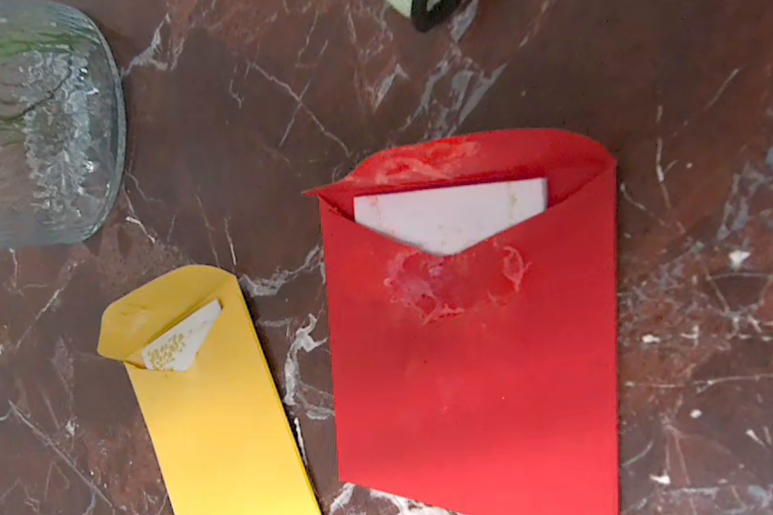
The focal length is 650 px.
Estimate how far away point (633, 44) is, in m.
0.18
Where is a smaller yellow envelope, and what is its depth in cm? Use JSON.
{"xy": [238, 482], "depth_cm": 31.3}
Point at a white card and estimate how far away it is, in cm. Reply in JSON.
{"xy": [443, 219], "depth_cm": 21.8}
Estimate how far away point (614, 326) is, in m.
0.19
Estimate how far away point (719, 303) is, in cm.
17.2
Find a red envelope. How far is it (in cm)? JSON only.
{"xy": [474, 342], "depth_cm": 21.7}
